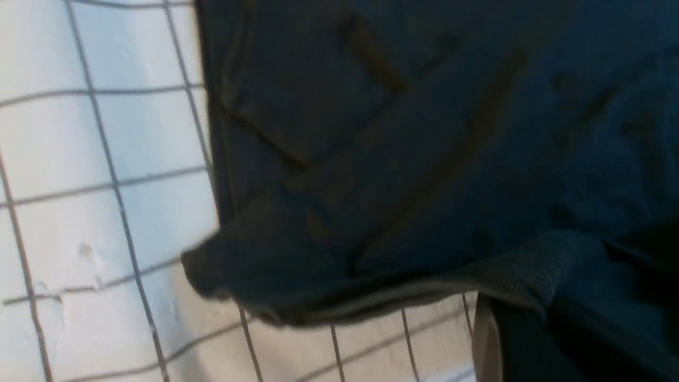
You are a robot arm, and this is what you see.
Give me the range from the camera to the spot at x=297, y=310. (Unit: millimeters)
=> Depth: 250 millimeters.
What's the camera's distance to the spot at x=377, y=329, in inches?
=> About 11.2 inches from the camera.
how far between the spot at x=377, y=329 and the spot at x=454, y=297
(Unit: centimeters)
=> roughly 5.9 centimeters
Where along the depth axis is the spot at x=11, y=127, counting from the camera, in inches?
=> I'd estimate 7.8 inches.
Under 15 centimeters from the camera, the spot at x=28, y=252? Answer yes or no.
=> No.
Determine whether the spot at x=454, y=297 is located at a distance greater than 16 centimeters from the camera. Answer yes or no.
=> Yes.
